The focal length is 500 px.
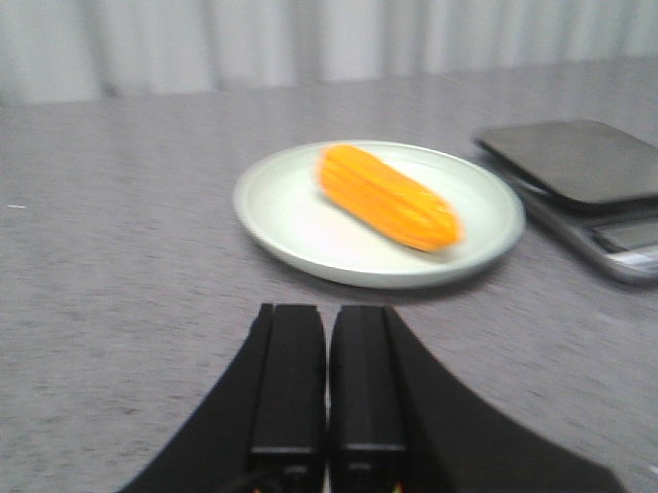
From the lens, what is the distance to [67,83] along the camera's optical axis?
2.078 ft

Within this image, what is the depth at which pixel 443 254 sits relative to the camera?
33.7 cm

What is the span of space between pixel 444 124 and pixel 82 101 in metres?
0.454

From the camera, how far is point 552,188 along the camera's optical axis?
0.363 metres

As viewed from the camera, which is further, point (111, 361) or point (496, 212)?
point (496, 212)

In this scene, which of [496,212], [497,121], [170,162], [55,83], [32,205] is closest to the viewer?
[496,212]

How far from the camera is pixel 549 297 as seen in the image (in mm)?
306

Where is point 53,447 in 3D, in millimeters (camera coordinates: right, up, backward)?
(-118, -96, -217)

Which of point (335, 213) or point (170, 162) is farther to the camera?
point (170, 162)

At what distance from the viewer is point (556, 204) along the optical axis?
14.32 inches

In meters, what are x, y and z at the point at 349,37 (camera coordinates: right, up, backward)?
(0.026, 0.258, -0.700)

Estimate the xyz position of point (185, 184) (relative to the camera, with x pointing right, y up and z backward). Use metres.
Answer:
(-0.126, 0.034, -0.441)

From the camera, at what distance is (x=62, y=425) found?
8.93 inches

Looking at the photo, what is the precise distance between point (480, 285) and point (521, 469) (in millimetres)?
264

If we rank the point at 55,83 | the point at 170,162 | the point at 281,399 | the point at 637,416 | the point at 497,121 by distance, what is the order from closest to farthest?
the point at 281,399 < the point at 637,416 < the point at 170,162 < the point at 497,121 < the point at 55,83

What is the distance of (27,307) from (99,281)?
4.0 cm

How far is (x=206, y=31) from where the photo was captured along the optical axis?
2.154 feet

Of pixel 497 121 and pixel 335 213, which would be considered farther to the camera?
pixel 497 121

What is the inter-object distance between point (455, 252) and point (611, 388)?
12.3cm

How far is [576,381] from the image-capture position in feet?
0.816

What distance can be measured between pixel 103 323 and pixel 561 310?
0.262 metres

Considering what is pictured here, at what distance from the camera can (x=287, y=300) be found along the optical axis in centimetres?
30.2

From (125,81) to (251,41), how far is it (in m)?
0.171
